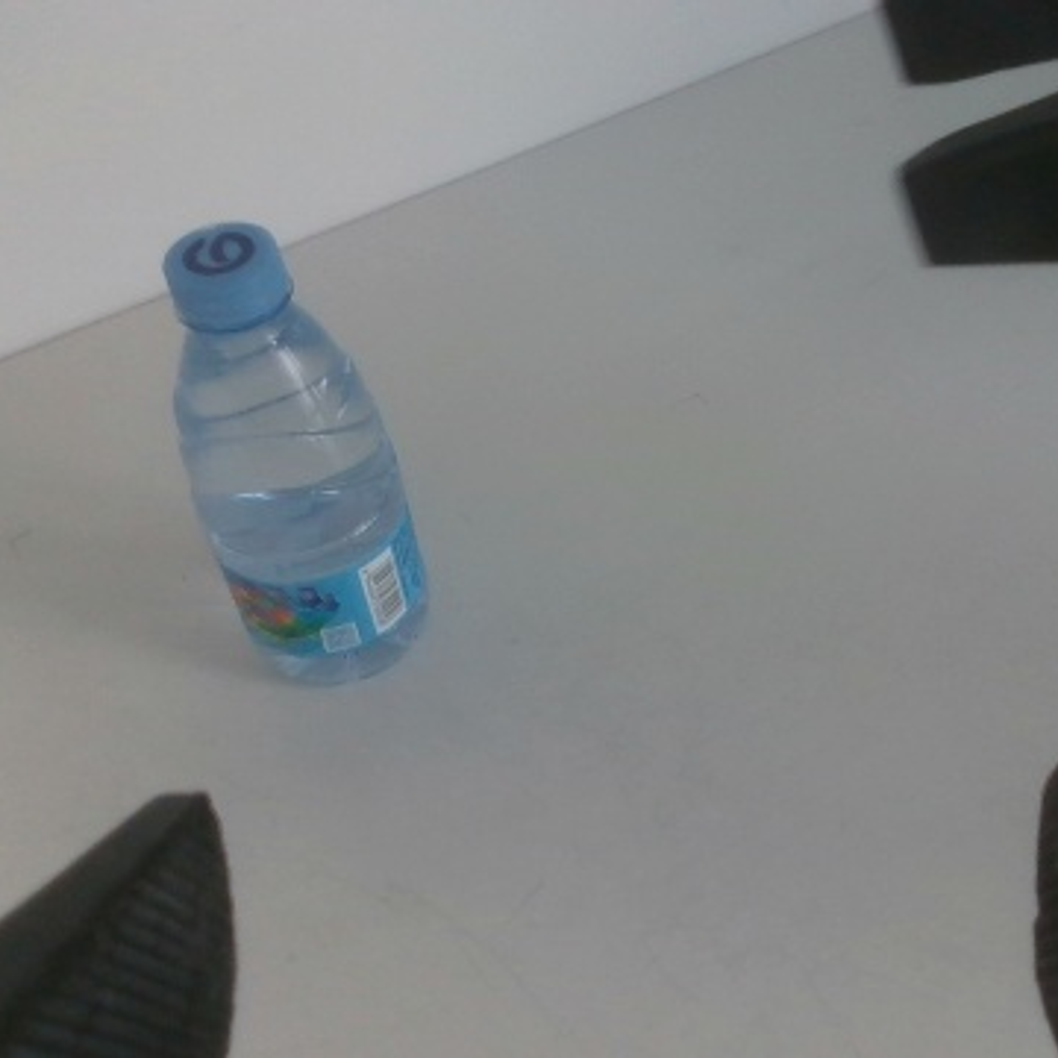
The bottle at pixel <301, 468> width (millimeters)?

Roughly 60 mm.

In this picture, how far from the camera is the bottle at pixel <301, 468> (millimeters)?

The camera is 401 mm from the bottle at pixel <301, 468>.

